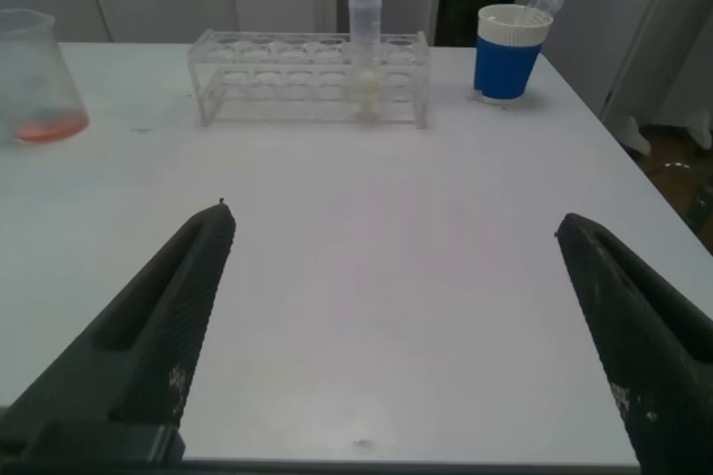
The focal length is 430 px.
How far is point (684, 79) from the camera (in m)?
1.664
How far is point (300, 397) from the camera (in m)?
0.233
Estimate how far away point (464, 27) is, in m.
2.639
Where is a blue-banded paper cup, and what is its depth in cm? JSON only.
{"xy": [514, 25], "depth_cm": 43.4}
